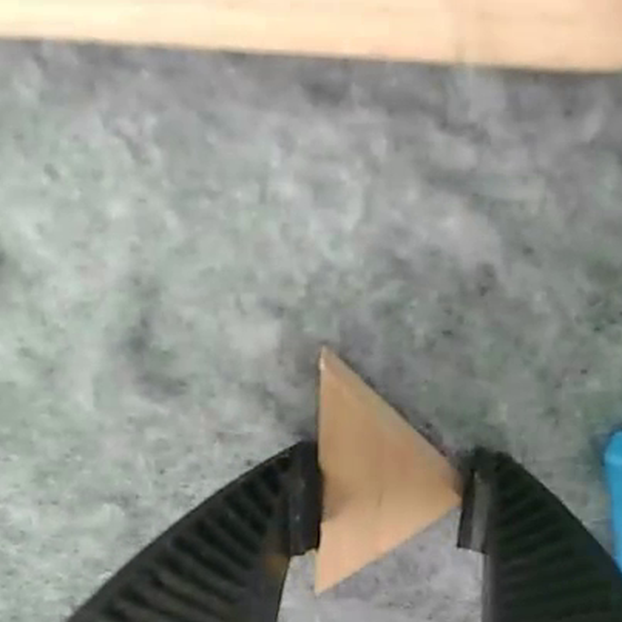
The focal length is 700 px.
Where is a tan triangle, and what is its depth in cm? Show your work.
Pixel: (389, 485)
Edges: (322, 470), (456, 473)
Apparent span = √((456 - 322)² + (473 - 470)²) = 134 px
Real span ≈ 2.2 cm
Distance = focal length · real span / apparent span = 700 · 2.2 / 134 = 11.5 cm
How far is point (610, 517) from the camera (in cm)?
12.4
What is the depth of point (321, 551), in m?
0.122
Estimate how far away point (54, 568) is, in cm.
13.6
